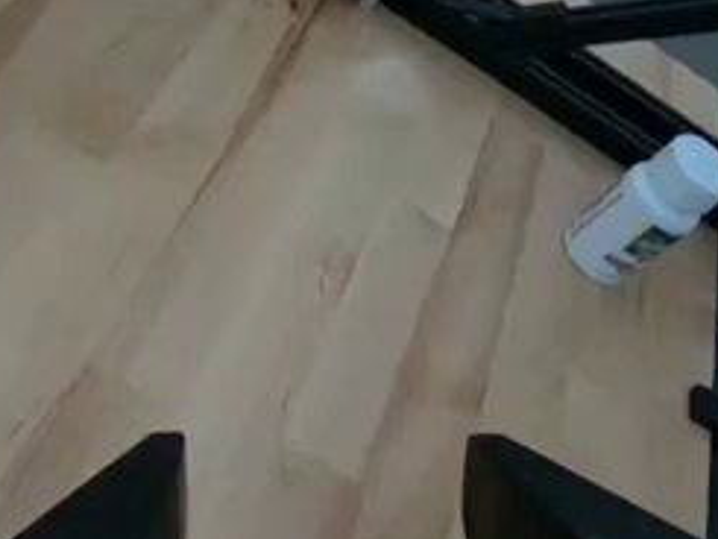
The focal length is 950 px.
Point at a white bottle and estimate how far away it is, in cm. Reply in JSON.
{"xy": [675, 188], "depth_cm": 53.8}
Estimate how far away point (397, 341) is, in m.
0.498
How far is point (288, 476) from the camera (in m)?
0.427
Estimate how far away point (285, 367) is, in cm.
45.8
